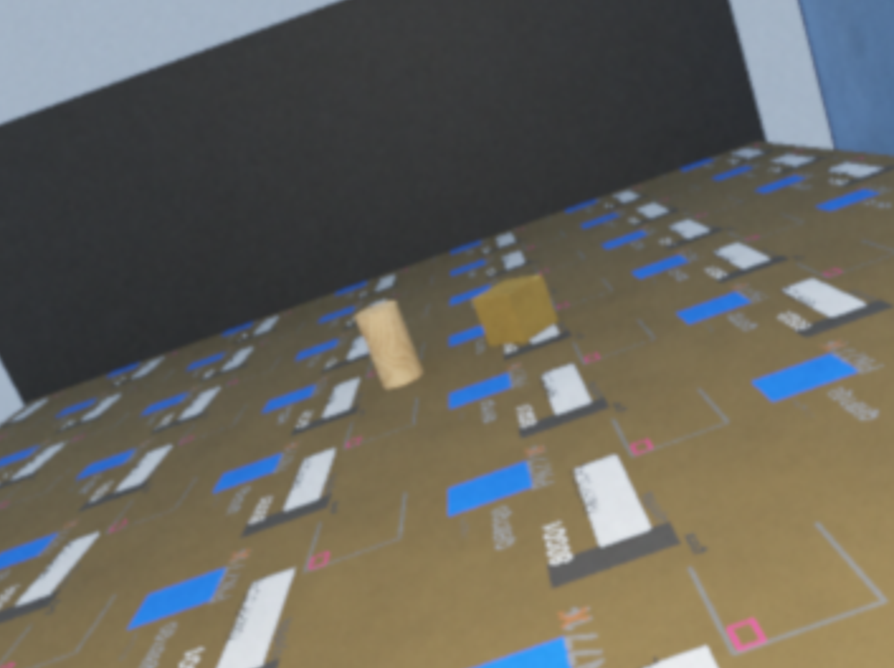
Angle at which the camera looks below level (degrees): 13
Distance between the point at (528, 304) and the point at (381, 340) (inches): 4.6
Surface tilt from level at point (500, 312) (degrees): 89
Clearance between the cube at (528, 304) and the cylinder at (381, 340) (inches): 2.2
